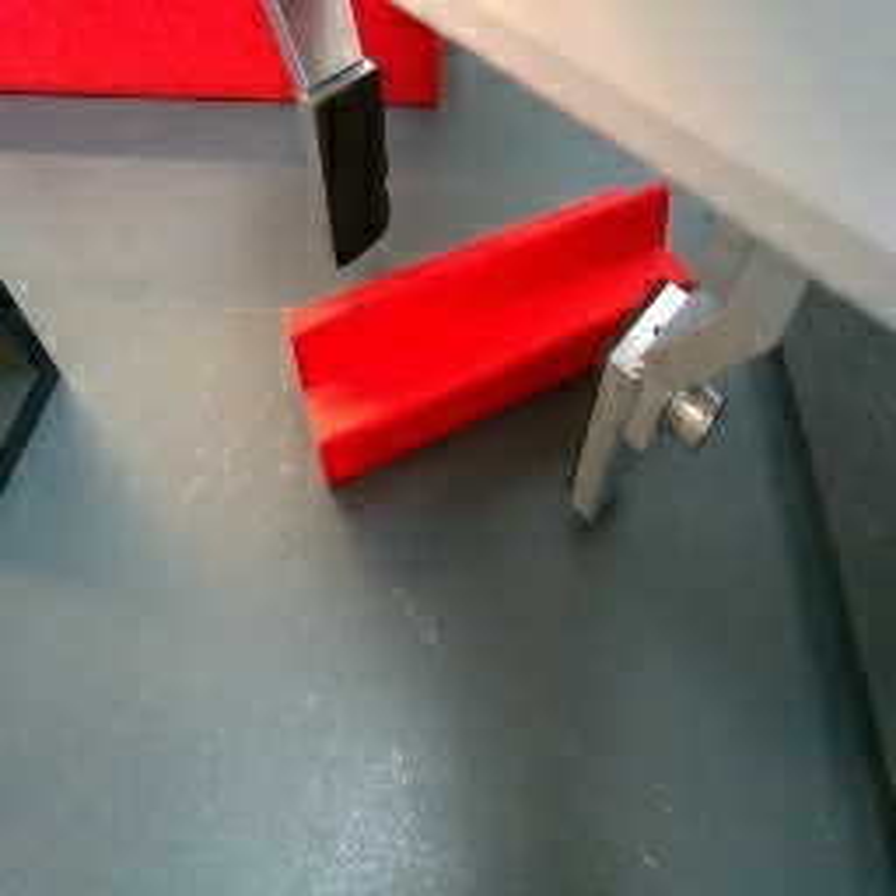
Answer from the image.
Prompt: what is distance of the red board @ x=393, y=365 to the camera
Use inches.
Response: I'd say 5.2 in.

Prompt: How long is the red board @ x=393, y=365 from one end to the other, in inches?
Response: Around 3.9 in long.

